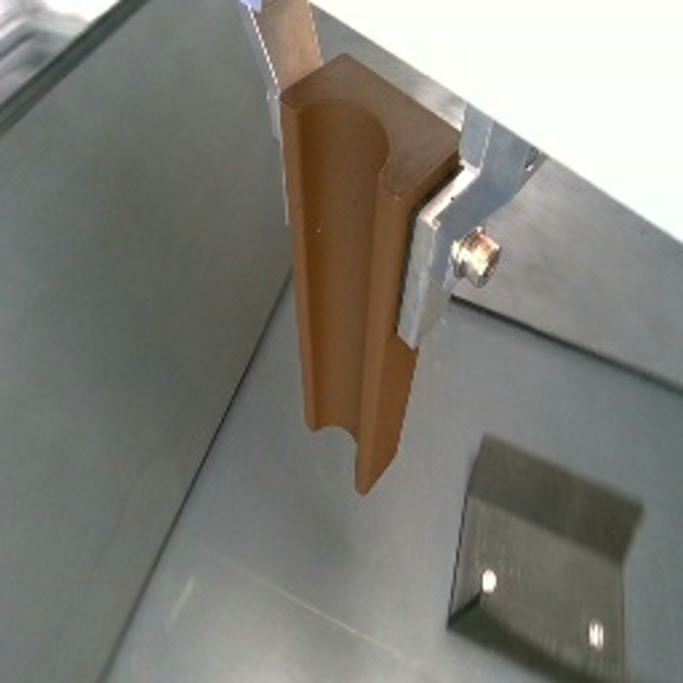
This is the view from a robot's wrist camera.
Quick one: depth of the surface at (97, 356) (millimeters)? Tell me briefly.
The range from the camera to the surface at (97, 356) is 287 mm.

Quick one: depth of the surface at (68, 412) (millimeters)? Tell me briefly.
The range from the camera to the surface at (68, 412) is 270 mm.

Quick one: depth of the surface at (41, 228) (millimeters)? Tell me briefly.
The range from the camera to the surface at (41, 228) is 270 mm.

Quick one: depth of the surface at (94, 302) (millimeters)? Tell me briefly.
The range from the camera to the surface at (94, 302) is 289 mm.

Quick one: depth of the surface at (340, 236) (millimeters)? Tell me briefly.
The range from the camera to the surface at (340, 236) is 153 mm.

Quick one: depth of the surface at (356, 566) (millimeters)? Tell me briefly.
The range from the camera to the surface at (356, 566) is 314 mm.

